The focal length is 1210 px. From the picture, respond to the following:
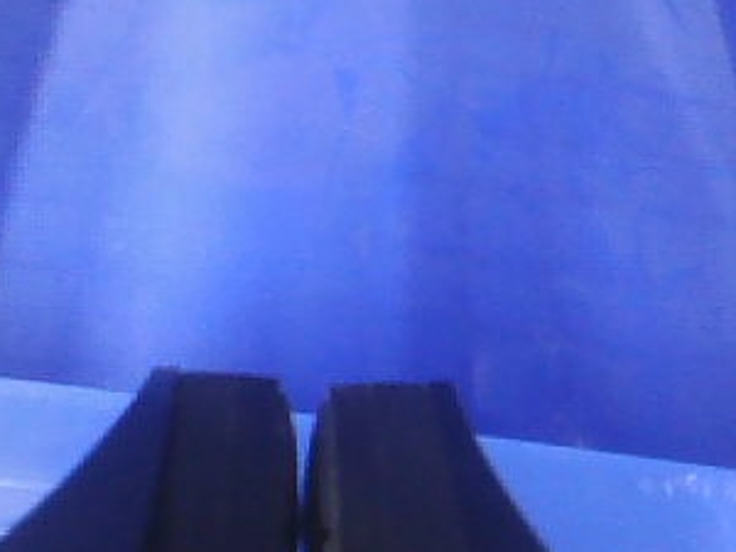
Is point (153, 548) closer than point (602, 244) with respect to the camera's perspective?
Yes

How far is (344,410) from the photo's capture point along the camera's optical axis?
0.110 meters

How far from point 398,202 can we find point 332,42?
3.15 inches

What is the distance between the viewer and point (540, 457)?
18.7cm

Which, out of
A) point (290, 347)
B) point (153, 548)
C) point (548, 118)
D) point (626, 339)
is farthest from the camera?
point (548, 118)

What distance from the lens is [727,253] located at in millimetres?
452

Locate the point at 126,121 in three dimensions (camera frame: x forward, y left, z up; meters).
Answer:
(0.425, 0.086, 0.055)

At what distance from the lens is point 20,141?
0.409m

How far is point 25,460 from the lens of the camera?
6.59 inches

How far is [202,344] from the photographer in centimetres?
38.0

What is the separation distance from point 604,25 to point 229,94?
170 mm

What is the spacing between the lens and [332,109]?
17.77 inches

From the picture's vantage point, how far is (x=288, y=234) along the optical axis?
0.413 meters

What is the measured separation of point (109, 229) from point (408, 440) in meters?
0.304

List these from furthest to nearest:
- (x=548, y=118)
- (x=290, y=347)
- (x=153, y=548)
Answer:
(x=548, y=118) > (x=290, y=347) > (x=153, y=548)

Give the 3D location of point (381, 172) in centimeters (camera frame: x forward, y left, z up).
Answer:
(43.9, -0.5, 3.7)

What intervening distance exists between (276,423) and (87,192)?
307 millimetres

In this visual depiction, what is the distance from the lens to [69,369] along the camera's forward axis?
364 millimetres

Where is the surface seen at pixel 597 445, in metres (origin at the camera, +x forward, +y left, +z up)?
(0.394, -0.071, -0.052)

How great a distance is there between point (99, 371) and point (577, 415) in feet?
0.498

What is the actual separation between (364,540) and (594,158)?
0.389 metres

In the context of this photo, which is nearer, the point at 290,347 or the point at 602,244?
the point at 290,347
